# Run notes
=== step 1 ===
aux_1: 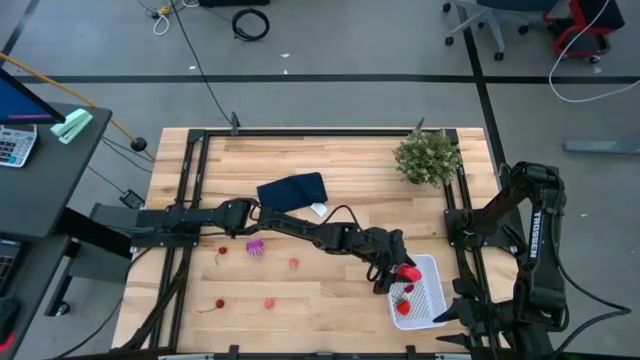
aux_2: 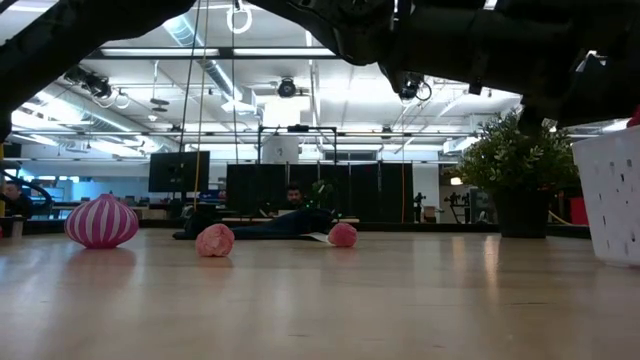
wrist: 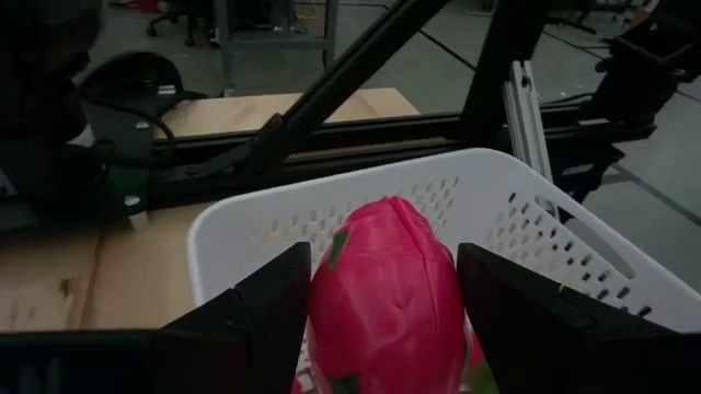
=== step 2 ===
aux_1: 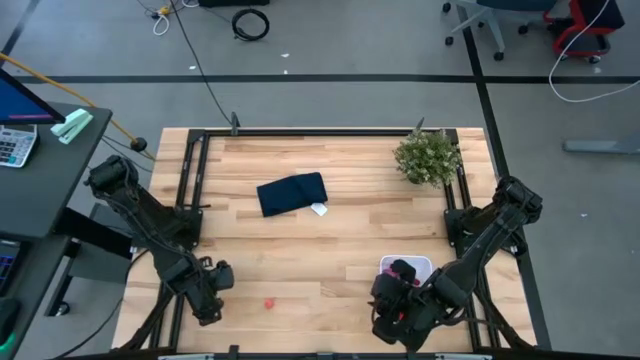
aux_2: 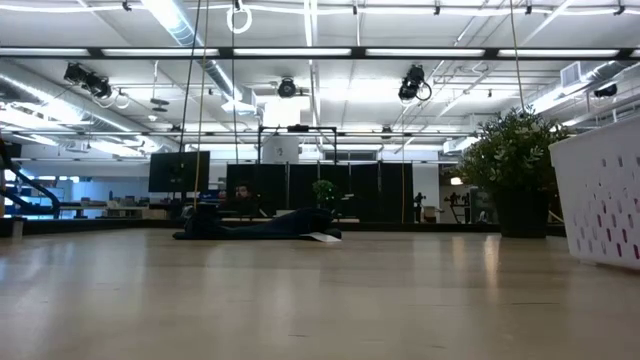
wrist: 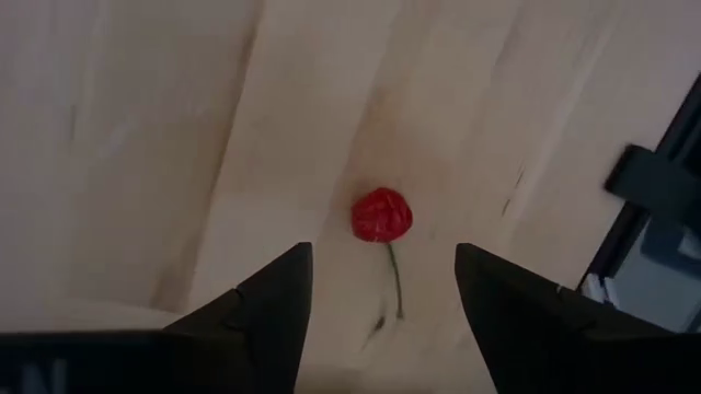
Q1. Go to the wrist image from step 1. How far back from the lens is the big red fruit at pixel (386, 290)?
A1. about 0.091 metres

